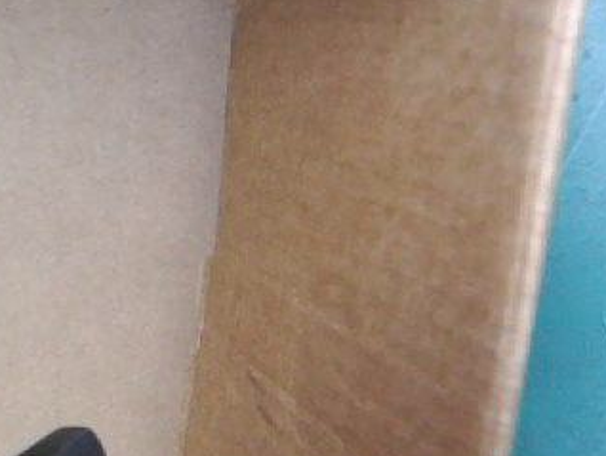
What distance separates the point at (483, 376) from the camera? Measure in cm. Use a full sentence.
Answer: The point at (483, 376) sits 10.9 cm from the camera.
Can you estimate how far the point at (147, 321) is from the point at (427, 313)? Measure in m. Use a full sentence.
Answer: Measured point to point, the point at (427, 313) and the point at (147, 321) are 0.125 m apart.
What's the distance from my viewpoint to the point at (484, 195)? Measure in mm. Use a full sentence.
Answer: The camera is separated from the point at (484, 195) by 111 mm.
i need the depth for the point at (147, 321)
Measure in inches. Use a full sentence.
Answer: The point at (147, 321) appears at a camera distance of 9.2 in.
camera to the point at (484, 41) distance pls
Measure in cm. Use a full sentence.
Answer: The point at (484, 41) lies at roughly 11.2 cm from the camera.
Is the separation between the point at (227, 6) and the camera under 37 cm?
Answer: Yes.
